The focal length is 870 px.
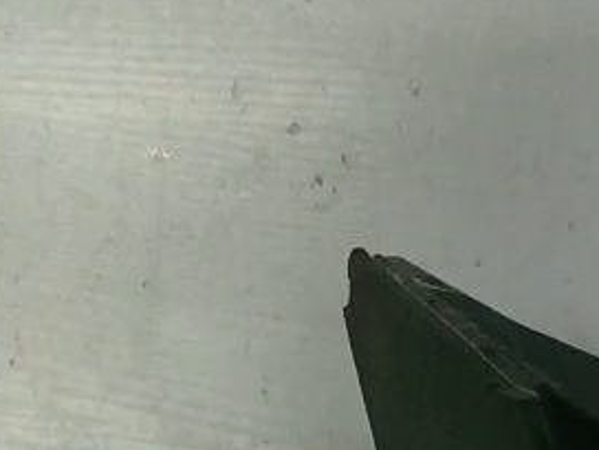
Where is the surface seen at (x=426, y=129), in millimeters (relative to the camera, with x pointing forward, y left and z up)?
(265, -36, 29)

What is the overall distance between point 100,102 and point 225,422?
105mm

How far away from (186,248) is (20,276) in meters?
0.05

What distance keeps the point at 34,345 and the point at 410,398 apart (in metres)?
0.18

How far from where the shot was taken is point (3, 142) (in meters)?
0.27

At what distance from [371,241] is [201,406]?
0.232 feet

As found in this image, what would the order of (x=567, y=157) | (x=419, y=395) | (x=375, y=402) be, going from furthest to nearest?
(x=567, y=157)
(x=375, y=402)
(x=419, y=395)

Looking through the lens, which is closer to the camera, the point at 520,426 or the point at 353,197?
the point at 520,426

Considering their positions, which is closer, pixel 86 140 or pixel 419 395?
pixel 419 395

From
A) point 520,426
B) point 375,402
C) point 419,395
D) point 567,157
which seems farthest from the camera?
point 567,157

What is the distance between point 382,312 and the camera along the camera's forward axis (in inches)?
5.24

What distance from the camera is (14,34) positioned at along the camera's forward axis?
0.889ft

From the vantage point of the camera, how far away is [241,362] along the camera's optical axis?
0.27 m

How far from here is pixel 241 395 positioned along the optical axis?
266 mm

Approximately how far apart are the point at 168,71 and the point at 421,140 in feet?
0.26

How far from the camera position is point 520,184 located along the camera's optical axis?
0.863 feet

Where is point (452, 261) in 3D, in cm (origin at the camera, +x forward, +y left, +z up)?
(26.4, -4.3, -1.0)

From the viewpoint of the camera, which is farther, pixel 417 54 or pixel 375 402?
pixel 417 54

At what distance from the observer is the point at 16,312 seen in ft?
0.89

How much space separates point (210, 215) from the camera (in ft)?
0.88

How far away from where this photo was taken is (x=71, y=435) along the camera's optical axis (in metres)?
0.27

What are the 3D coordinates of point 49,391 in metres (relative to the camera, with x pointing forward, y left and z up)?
(0.269, 0.078, -0.052)

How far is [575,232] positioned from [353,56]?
8.0cm
